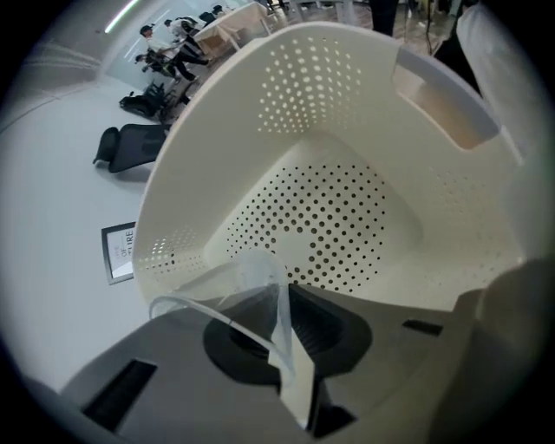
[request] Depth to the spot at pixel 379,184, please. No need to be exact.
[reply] ~16 cm
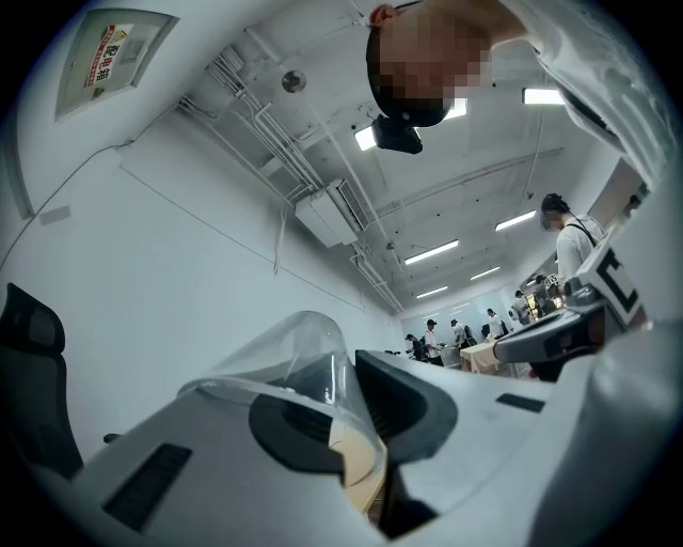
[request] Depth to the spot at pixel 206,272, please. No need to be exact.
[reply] ~99 cm
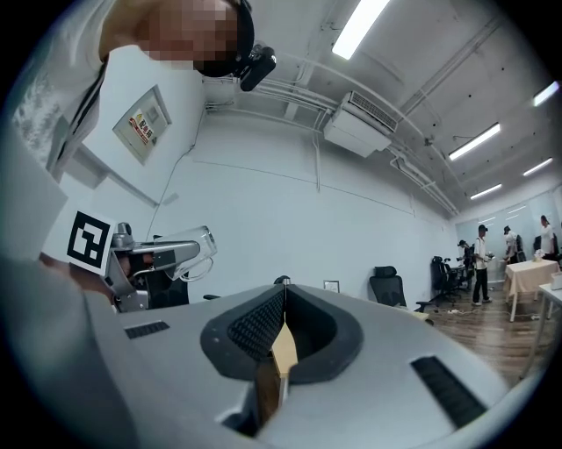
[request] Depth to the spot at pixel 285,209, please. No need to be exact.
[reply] ~157 cm
